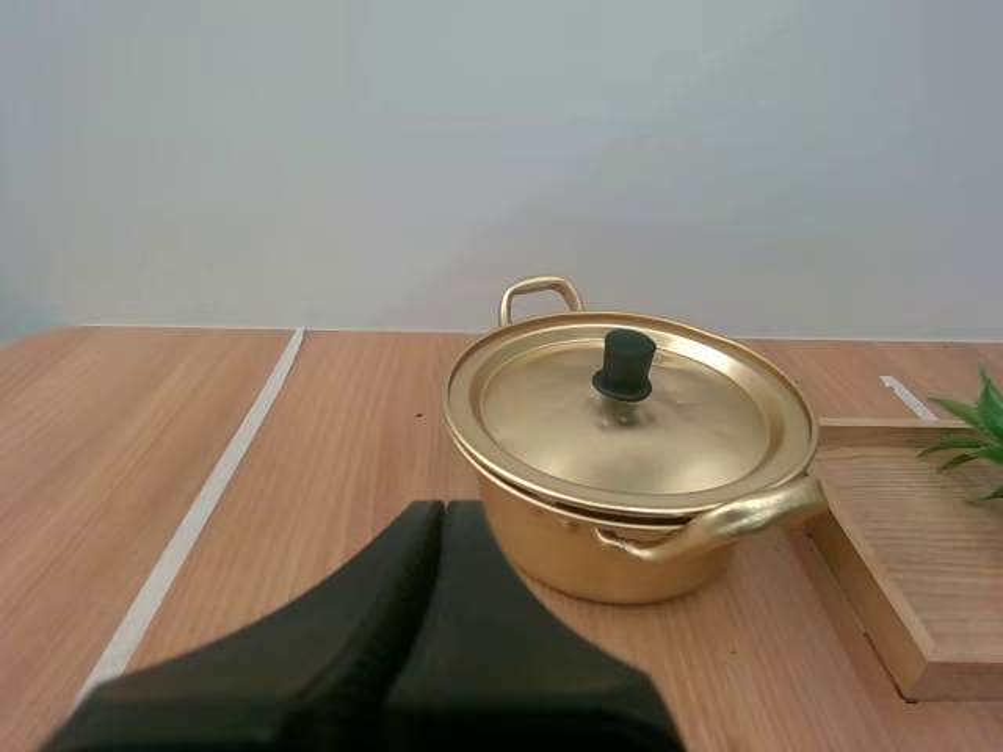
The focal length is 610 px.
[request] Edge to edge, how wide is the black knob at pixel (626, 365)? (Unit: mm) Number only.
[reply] 21
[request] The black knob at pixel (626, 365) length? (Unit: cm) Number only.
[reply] 3.1
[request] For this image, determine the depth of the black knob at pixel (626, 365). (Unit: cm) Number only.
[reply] 26.9
